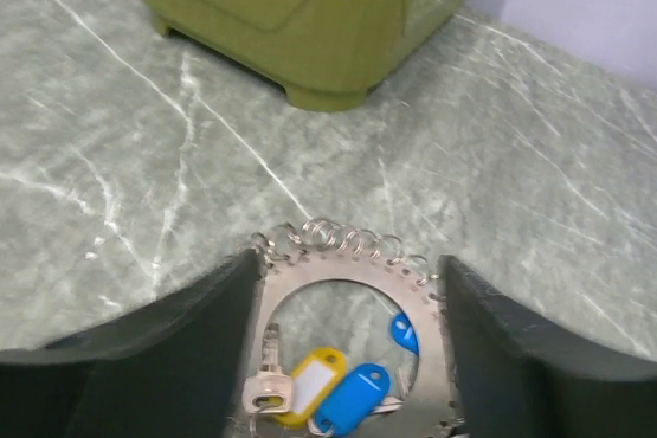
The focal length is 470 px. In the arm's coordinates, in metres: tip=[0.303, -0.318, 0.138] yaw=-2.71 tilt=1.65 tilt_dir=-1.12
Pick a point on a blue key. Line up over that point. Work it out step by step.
Blue key: at (362, 390)
Going straight down, the gripper lands at: (310, 400)
Offset right in the image ≈ 0.027 m
Offset up in the image ≈ 0.008 m
Image right, in the arm's axes = (cos(yaw), sin(yaw)) = (cos(-2.71), sin(-2.71)) = (-0.908, -0.418)
Image up, in the arm's axes = (-sin(yaw), cos(yaw)) = (0.418, -0.908)
Move = offset right × image right + offset up × image up = 0.027 × (-0.908, -0.418) + 0.008 × (0.418, -0.908) = (-0.021, -0.019) m
Target = tip + move = (0.303, -0.318) + (-0.021, -0.019) = (0.282, -0.337) m
Distance to move = √((-0.021)² + (-0.019)²) = 0.028 m
Lined up to begin with (within 0.02 m)? 0.028 ≥ 0.02, so no
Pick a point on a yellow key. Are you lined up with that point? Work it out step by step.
Yellow key: at (323, 368)
Going straight down, the gripper lands at: (310, 400)
Offset right in the image ≈ 0.006 m
Offset up in the image ≈ 0.017 m
Image right, in the arm's axes = (cos(yaw), sin(yaw)) = (cos(-2.71), sin(-2.71)) = (-0.908, -0.418)
Image up, in the arm's axes = (-sin(yaw), cos(yaw)) = (0.418, -0.908)
Move = offset right × image right + offset up × image up = 0.006 × (-0.908, -0.418) + 0.017 × (0.418, -0.908) = (0.002, -0.018) m
Target = tip + move = (0.303, -0.318) + (0.002, -0.018) = (0.305, -0.336) m
Distance to move = √(0.002² + (-0.018)²) = 0.018 m
Lined up (within 0.02 m)? 0.018 < 0.02, so yes
